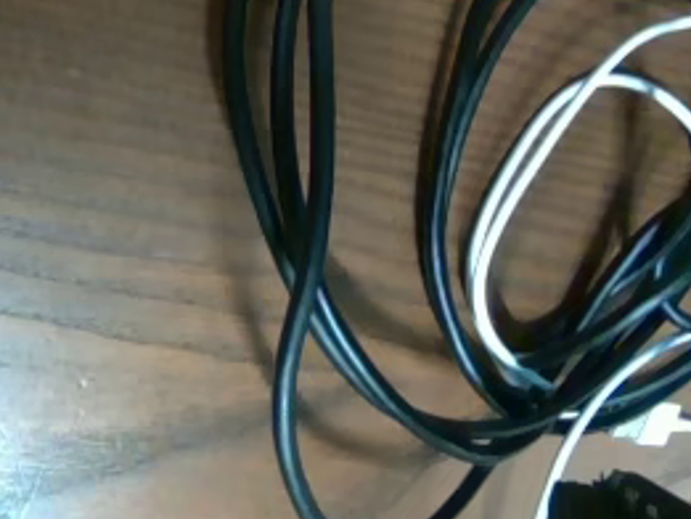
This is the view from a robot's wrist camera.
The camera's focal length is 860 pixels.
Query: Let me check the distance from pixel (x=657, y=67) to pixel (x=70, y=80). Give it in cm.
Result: 16.0 centimeters
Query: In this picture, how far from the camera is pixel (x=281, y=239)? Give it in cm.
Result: 19.3 centimeters
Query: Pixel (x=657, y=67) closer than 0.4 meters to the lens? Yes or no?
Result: yes
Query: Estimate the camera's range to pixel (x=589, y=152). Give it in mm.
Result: 237 millimeters
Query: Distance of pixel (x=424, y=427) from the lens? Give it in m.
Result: 0.219 meters
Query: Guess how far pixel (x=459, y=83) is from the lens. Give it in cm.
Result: 20.8 centimeters
